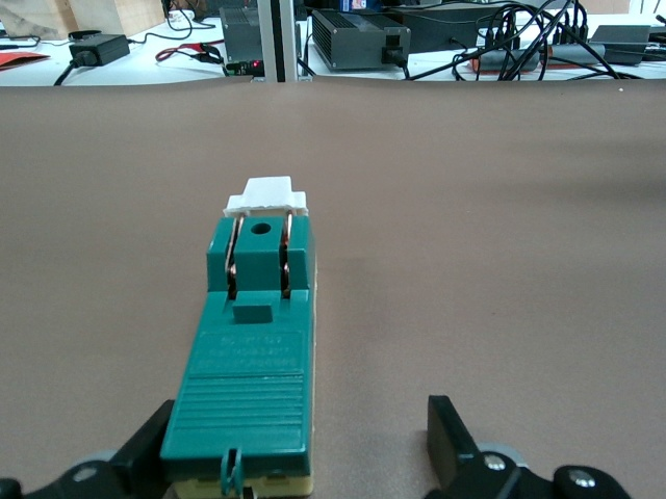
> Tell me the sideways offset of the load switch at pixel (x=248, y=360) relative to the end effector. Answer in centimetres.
Left: 2.0 centimetres.
